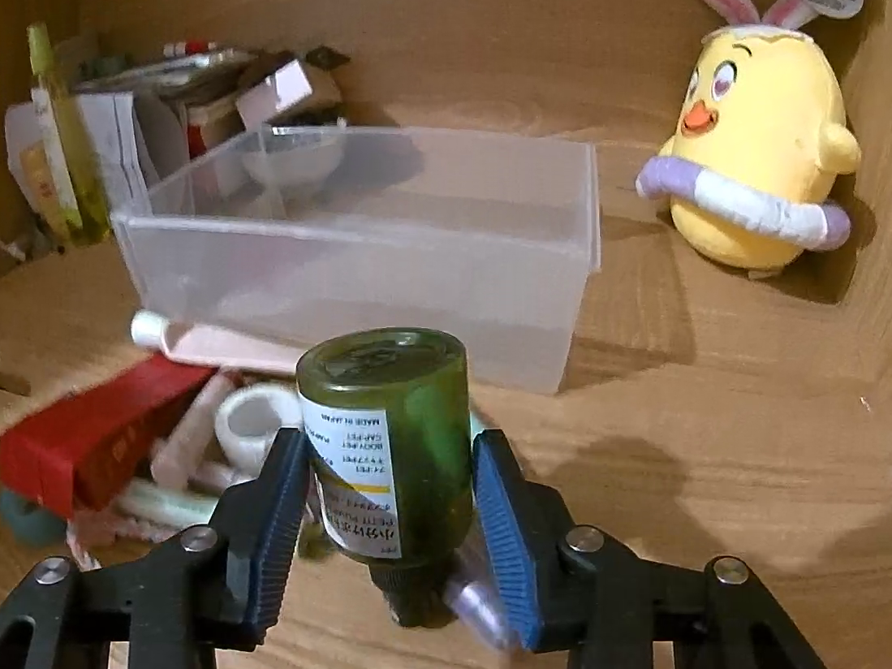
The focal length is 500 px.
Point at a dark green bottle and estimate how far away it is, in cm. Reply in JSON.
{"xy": [384, 399], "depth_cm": 9.8}
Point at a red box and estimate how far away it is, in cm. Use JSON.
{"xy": [72, 454], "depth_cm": 15.9}
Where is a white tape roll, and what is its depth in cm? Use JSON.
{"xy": [248, 420], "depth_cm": 20.4}
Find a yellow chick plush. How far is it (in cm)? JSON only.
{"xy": [753, 157], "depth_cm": 23.2}
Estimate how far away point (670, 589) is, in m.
0.06
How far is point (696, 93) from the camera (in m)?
0.28
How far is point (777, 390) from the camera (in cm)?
21.0
